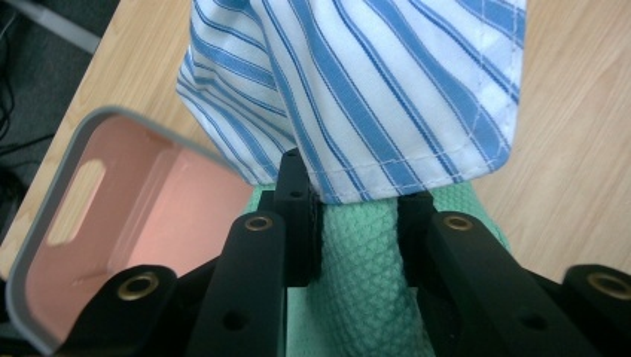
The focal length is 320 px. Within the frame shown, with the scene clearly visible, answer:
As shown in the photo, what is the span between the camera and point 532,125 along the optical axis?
251 millimetres

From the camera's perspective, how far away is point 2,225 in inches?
46.86

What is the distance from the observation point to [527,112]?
0.252 m

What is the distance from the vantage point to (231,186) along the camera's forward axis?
0.311m

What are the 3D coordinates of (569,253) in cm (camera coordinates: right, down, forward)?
(18.9, 5.6, 23.9)

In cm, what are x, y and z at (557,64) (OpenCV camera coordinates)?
(18.8, -8.9, 24.9)

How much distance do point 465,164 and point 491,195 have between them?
0.682ft

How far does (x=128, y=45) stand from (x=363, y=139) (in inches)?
15.01

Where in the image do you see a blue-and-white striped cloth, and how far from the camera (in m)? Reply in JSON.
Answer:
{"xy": [372, 82], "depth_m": 0.076}

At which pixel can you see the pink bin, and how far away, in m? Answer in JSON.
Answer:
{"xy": [112, 216], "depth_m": 0.315}

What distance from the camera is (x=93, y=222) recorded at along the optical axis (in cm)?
30.0

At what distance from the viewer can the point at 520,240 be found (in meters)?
0.248

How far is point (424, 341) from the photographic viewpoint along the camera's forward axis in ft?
0.256

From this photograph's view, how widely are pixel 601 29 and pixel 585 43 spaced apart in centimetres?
1.5

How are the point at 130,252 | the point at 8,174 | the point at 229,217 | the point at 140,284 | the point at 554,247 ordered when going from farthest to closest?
1. the point at 8,174
2. the point at 130,252
3. the point at 229,217
4. the point at 554,247
5. the point at 140,284

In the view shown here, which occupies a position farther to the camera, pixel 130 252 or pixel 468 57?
pixel 130 252

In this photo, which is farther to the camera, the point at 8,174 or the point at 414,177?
the point at 8,174

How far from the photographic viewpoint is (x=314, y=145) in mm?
84

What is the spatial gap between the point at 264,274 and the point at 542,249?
0.855 feet

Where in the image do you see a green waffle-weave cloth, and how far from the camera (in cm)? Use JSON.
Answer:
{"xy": [365, 274], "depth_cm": 7.9}
